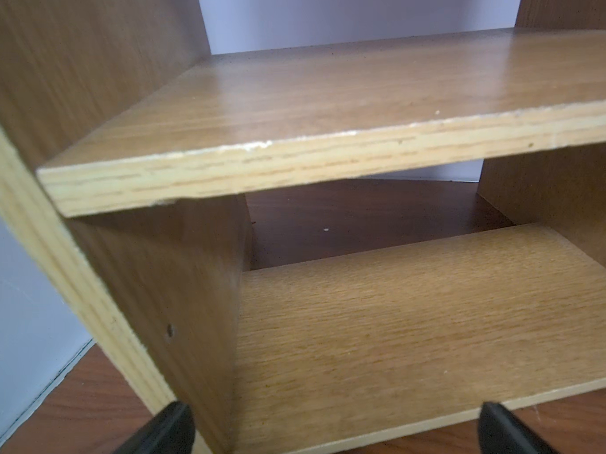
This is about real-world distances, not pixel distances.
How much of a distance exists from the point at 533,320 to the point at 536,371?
0.040 m

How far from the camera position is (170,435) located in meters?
0.081

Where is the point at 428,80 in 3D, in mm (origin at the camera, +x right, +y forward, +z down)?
(49, 111, -53)

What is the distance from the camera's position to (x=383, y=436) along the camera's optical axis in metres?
0.160

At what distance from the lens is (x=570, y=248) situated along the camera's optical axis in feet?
0.805

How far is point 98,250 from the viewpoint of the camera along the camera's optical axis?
85 millimetres

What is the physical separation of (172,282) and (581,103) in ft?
0.482

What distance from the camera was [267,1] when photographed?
0.389 meters

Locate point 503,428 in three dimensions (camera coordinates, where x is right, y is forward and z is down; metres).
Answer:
(0.053, 0.073, 0.050)

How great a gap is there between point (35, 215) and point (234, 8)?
41.8 cm

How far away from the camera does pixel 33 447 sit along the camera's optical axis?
204 millimetres

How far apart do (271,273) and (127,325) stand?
184 mm

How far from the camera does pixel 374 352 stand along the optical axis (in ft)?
0.641

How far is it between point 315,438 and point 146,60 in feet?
0.633

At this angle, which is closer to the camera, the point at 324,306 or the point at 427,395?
the point at 427,395

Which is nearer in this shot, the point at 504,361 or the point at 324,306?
the point at 504,361

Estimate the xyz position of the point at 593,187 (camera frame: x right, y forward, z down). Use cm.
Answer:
(24.2, 22.5, -3.1)

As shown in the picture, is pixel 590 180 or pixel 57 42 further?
pixel 590 180

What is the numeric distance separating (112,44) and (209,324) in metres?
0.121

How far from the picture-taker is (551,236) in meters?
0.261

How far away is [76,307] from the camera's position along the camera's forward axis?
0.281 ft

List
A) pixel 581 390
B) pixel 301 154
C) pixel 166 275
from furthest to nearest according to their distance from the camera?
pixel 581 390, pixel 166 275, pixel 301 154

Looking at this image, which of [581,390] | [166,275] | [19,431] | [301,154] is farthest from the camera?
[19,431]
